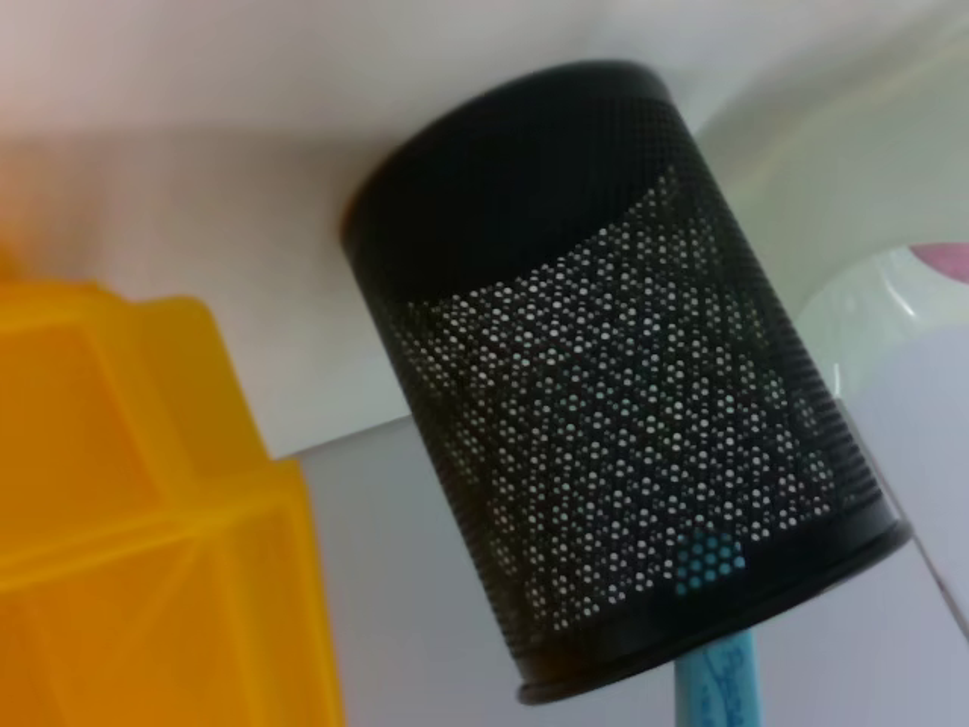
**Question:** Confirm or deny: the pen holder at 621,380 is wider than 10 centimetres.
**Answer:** no

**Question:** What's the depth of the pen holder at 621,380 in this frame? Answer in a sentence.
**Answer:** The pen holder at 621,380 lies at roughly 6.3 inches from the camera.

